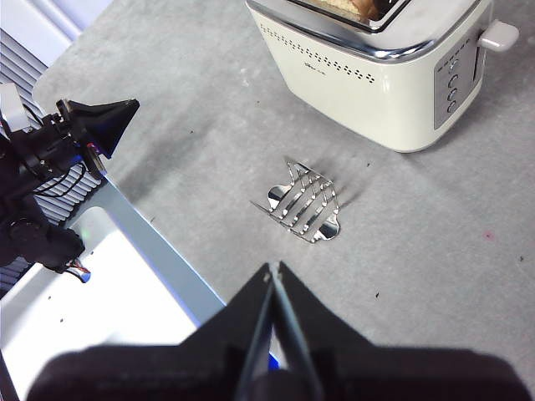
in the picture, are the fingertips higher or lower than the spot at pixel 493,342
higher
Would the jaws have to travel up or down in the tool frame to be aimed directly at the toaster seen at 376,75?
up
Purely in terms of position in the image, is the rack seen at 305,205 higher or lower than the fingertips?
higher
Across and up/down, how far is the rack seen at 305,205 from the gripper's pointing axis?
right: 0.041 m / down: 0.112 m
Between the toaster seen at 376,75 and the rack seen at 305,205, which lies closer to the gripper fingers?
the toaster
